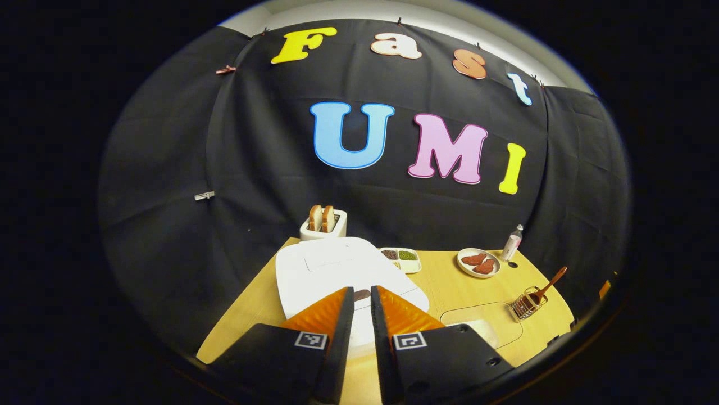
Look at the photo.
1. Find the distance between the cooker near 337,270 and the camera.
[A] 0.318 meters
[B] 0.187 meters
[A] 0.318 meters
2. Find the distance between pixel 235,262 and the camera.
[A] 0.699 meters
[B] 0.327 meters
[A] 0.699 meters
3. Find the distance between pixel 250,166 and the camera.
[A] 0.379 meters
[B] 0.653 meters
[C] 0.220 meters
[B] 0.653 meters
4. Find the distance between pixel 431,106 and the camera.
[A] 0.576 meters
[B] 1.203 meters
[A] 0.576 meters
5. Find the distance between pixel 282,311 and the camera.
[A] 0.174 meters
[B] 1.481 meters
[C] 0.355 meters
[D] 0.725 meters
[C] 0.355 meters
